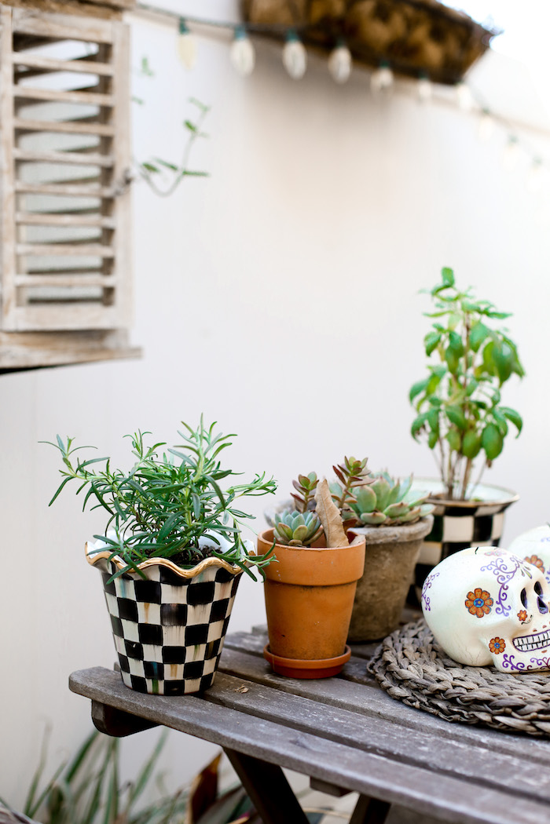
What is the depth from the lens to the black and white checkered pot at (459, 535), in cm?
128.0
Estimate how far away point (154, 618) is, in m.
0.894
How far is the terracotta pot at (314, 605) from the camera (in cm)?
98.2
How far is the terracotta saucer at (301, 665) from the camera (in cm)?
99.8
